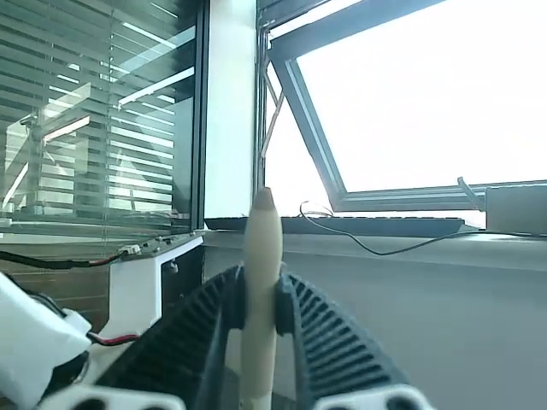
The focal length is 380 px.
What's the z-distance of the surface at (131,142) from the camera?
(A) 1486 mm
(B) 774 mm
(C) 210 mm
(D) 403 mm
(B)
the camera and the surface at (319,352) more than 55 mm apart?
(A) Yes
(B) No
(A)
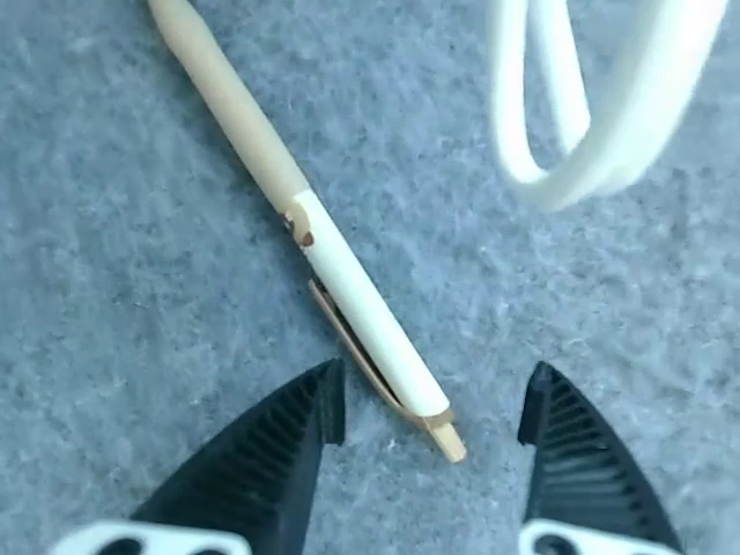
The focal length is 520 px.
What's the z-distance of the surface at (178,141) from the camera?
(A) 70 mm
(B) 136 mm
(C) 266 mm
(B)
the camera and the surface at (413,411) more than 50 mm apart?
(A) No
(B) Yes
(B)
